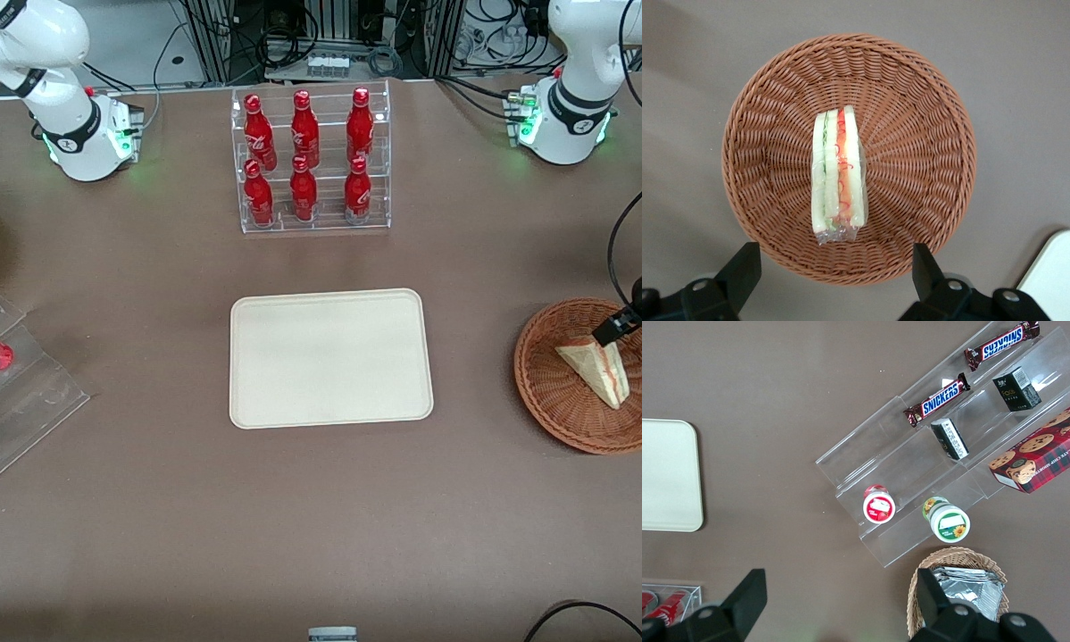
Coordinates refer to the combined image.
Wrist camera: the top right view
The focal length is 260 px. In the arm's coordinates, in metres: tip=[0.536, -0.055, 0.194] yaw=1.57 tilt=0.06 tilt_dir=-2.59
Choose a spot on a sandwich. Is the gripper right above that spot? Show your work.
Sandwich: at (838, 171)
Spot straight below the gripper: (846, 214)
Offset right in the image ≈ -0.009 m
Offset up in the image ≈ 0.036 m
Image right, in the arm's axes = (cos(yaw), sin(yaw)) = (cos(1.57), sin(1.57)) = (0.001, 1.000)
Image up, in the arm's axes = (-sin(yaw), cos(yaw)) = (-1.000, 0.001)
Move = offset right × image right + offset up × image up = -0.009 × (0.001, 1.000) + 0.036 × (-1.000, 0.001) = (-0.036, -0.009) m
New position = tip + move = (0.536, -0.055) + (-0.036, -0.009) = (0.500, -0.064) m
Distance to move = √((-0.036)² + (-0.009)²) = 0.037 m
Lined up (within 0.02 m)? 0.037 ≥ 0.02, so no
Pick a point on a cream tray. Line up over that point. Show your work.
Cream tray: at (1049, 267)
Spot straight below the gripper: (846, 214)
Offset right in the image ≈ 0.273 m
Offset up in the image ≈ -0.117 m
Image right, in the arm's axes = (cos(yaw), sin(yaw)) = (cos(1.57), sin(1.57)) = (0.001, 1.000)
Image up, in the arm's axes = (-sin(yaw), cos(yaw)) = (-1.000, 0.001)
Move = offset right × image right + offset up × image up = 0.273 × (0.001, 1.000) + (-0.117) × (-1.000, 0.001) = (0.117, 0.273) m
New position = tip + move = (0.536, -0.055) + (0.117, 0.273) = (0.653, 0.218) m
Distance to move = √(0.117² + 0.273²) = 0.297 m
Lined up before moving (within 0.02 m)? 0.297 ≥ 0.02, so no
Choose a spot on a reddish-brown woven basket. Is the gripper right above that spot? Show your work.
Reddish-brown woven basket: at (922, 168)
Spot straight below the gripper: (846, 214)
Offset right in the image ≈ 0.090 m
Offset up in the image ≈ 0.027 m
Image right, in the arm's axes = (cos(yaw), sin(yaw)) = (cos(1.57), sin(1.57)) = (0.001, 1.000)
Image up, in the arm's axes = (-sin(yaw), cos(yaw)) = (-1.000, 0.001)
Move = offset right × image right + offset up × image up = 0.090 × (0.001, 1.000) + 0.027 × (-1.000, 0.001) = (-0.027, 0.090) m
New position = tip + move = (0.536, -0.055) + (-0.027, 0.090) = (0.509, 0.035) m
Distance to move = √((-0.027)² + 0.090²) = 0.094 m
Lined up (within 0.02 m)? 0.094 ≥ 0.02, so no
